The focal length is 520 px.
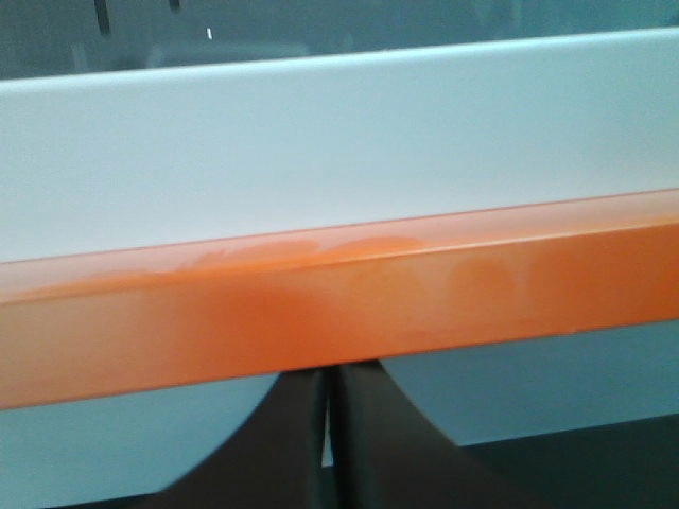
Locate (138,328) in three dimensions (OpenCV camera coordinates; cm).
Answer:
(-3.5, 1.8, 9.6)

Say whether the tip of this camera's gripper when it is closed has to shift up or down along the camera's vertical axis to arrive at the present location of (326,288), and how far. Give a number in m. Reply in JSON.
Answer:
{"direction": "up", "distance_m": 0.019}

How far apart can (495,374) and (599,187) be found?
0.076m

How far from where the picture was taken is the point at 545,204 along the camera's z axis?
13.2cm

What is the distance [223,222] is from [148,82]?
0.035 m

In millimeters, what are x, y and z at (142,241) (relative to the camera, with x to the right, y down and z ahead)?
(-43, 2, 122)

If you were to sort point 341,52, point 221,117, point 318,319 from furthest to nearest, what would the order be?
point 341,52, point 221,117, point 318,319

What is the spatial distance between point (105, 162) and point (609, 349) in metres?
0.169

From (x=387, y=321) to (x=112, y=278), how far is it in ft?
0.169

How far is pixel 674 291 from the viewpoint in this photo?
4.15 inches

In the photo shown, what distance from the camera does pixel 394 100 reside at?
11.9 centimetres

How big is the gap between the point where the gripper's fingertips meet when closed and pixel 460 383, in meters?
0.076

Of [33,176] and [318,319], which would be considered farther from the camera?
[33,176]

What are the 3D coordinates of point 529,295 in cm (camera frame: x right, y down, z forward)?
(4.0, 1.3, 10.2)

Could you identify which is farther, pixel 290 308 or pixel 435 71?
pixel 435 71

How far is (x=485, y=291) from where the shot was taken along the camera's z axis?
10.1cm

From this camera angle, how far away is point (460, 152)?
12.6 centimetres

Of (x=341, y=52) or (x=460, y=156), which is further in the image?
(x=341, y=52)

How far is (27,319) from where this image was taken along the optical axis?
94mm

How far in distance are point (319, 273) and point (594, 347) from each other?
0.422ft

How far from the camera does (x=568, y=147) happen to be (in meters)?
0.129

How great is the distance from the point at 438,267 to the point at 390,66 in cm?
4.7

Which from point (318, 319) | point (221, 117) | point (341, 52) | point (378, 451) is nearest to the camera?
point (378, 451)

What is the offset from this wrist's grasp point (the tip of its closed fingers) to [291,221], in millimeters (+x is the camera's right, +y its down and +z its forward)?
(-9, -32, 5)

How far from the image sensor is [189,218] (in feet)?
0.402

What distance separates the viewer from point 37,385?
0.097m

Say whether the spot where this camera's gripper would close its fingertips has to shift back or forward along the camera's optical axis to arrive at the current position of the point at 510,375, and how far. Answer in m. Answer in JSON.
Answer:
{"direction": "forward", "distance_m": 0.059}
